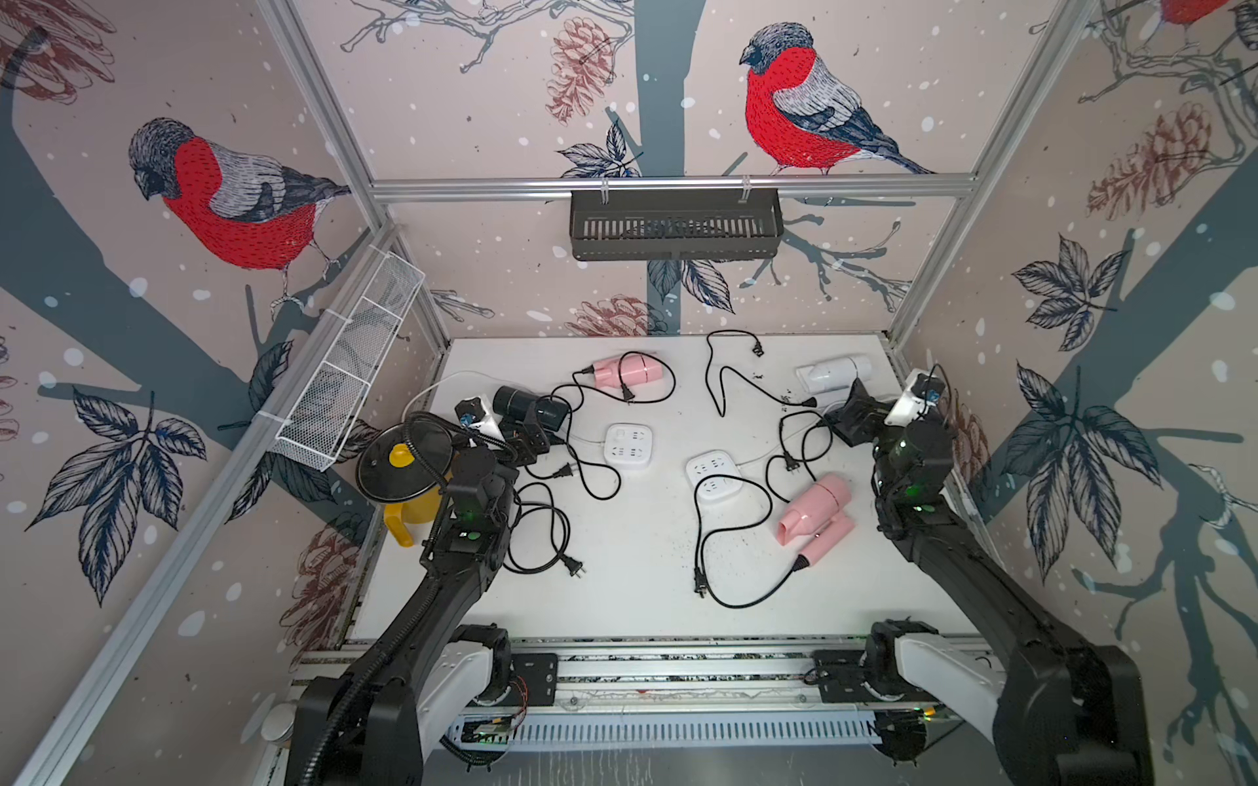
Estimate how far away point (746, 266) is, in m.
1.124
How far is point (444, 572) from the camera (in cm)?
55.8
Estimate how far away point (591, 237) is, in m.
0.940
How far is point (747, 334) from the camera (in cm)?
125.2
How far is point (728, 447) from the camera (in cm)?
100.9
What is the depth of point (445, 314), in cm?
121.5
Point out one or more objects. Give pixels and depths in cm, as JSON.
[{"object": "white wire basket", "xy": [314, 431], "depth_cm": 73.2}]
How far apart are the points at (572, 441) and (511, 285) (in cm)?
42.0
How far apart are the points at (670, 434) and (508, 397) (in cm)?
36.1
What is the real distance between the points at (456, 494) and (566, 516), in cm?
36.4
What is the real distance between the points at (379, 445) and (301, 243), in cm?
38.4
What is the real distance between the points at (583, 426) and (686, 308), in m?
0.406
